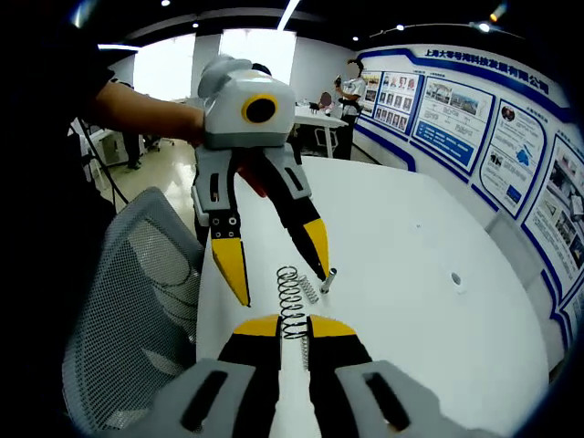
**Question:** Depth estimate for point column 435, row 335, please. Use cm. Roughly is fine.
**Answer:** Roughly 25 centimeters from the viewpoint.

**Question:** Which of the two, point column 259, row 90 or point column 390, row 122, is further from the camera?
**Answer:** Point column 390, row 122 is the more distant one.

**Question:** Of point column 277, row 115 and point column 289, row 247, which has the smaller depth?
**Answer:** Point column 277, row 115 is in front.

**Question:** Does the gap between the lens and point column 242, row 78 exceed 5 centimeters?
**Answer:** Yep

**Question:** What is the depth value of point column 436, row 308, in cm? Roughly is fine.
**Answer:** Around 30 centimeters.

